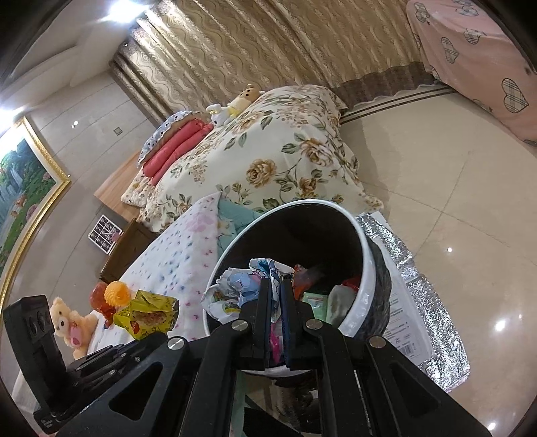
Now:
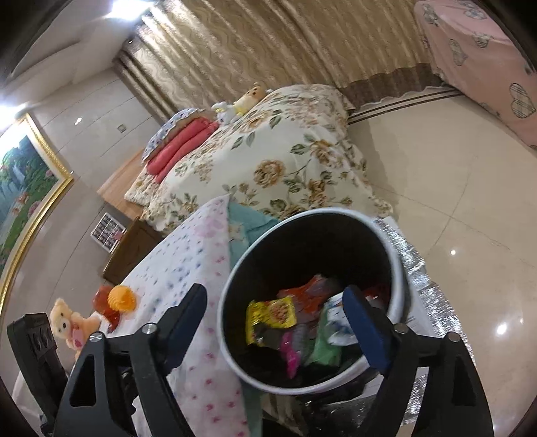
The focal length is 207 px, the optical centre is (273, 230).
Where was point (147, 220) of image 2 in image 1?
[143, 221]
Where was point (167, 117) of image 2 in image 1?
[162, 119]
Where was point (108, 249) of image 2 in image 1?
[105, 250]
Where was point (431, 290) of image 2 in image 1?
[419, 282]
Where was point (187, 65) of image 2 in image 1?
[182, 68]
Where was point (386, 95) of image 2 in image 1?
[379, 94]
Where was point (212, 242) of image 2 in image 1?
[202, 237]
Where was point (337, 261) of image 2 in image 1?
[319, 252]
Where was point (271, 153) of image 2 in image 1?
[262, 152]
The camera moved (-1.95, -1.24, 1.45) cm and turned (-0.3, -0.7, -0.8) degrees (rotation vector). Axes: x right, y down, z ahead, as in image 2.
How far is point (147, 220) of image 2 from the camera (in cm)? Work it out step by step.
In image 1: (143, 221)
Lens distortion: too large to triangulate
Depth ≈ 135.3 cm
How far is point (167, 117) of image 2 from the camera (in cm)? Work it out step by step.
In image 1: (162, 119)
Lens distortion: too large to triangulate
Depth ≈ 188.7 cm
